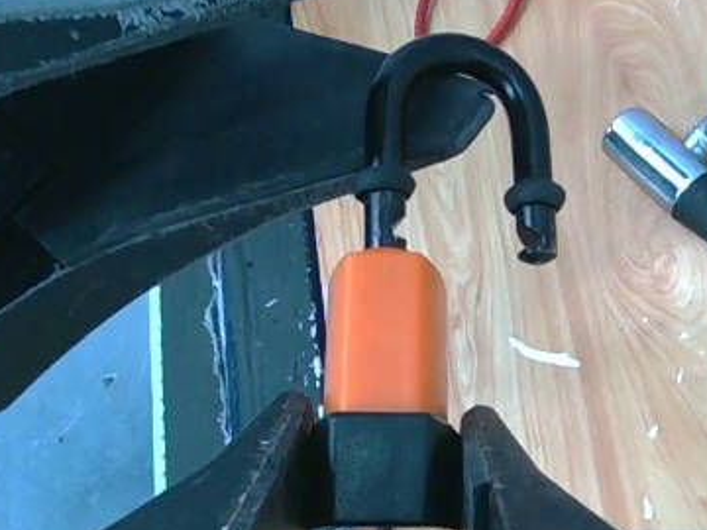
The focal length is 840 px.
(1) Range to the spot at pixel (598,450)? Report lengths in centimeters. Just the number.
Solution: 29.4
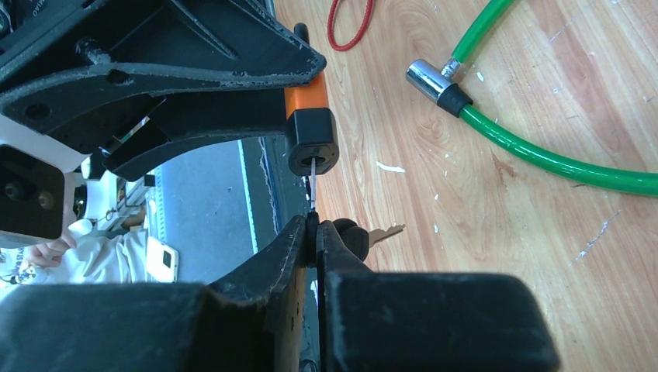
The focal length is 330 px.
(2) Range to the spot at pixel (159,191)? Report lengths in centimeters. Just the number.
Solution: 75.9
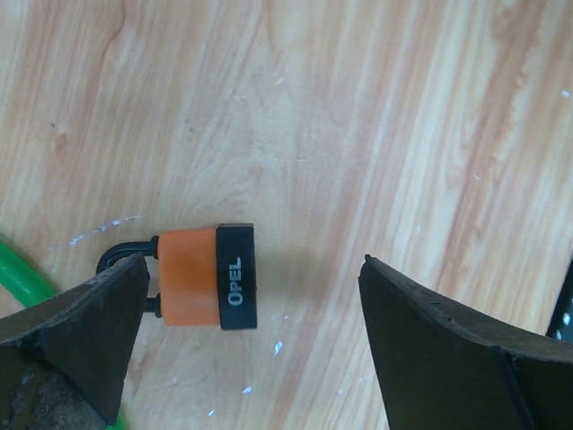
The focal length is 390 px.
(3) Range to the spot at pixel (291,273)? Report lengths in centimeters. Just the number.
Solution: 19.0
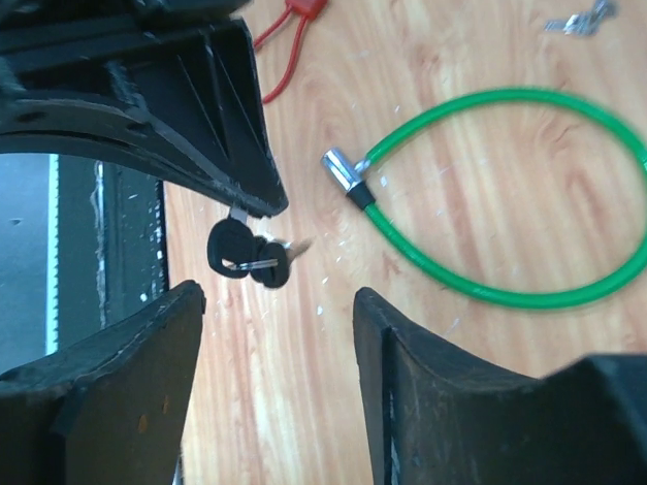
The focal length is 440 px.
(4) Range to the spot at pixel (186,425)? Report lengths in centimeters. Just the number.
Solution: 37.7
